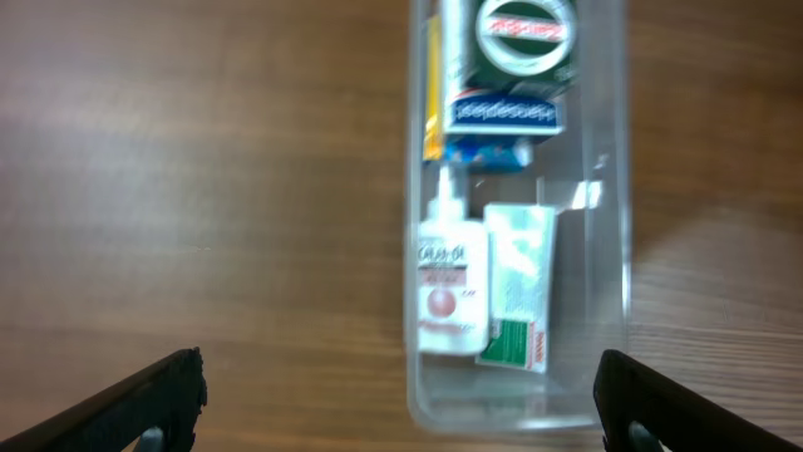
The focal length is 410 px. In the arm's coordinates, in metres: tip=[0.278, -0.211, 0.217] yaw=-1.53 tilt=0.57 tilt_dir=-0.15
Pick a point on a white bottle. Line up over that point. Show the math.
White bottle: pixel (453, 236)
Spot straight below the gripper: (366, 299)
Offset right in the picture ~ 0.059 m
Offset up in the picture ~ 0.047 m
Picture right, in the arm's axes = (cos(yaw), sin(yaw)) = (cos(-1.53), sin(-1.53)) = (0.041, -0.999)
Picture up, in the arm's axes = (-sin(yaw), cos(yaw)) = (0.999, 0.041)
Move = offset right * picture right + offset up * picture up = 0.059 * (0.041, -0.999) + 0.047 * (0.999, 0.041) = (0.049, -0.057) m
New position = tip + move = (0.278, -0.211) + (0.049, -0.057) = (0.327, -0.268) m
Length of the move = sqrt(0.049**2 + (-0.057)**2) = 0.075 m
Lined up to begin with (within 0.02 m)? 0.075 >= 0.02, so no
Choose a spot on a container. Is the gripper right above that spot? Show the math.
Container: pixel (469, 397)
Spot straight below the gripper: (366, 299)
Offset right in the picture ~ 0.084 m
Offset up in the picture ~ -0.078 m
Picture right, in the arm's axes = (cos(yaw), sin(yaw)) = (cos(-1.53), sin(-1.53)) = (0.041, -0.999)
Picture up, in the arm's axes = (-sin(yaw), cos(yaw)) = (0.999, 0.041)
Move = offset right * picture right + offset up * picture up = 0.084 * (0.041, -0.999) + (-0.078) * (0.999, 0.041) = (-0.074, -0.087) m
New position = tip + move = (0.278, -0.211) + (-0.074, -0.087) = (0.204, -0.298) m
Length of the move = sqrt((-0.074)**2 + (-0.087)**2) = 0.114 m
Lined up (within 0.02 m)? 0.114 >= 0.02, so no
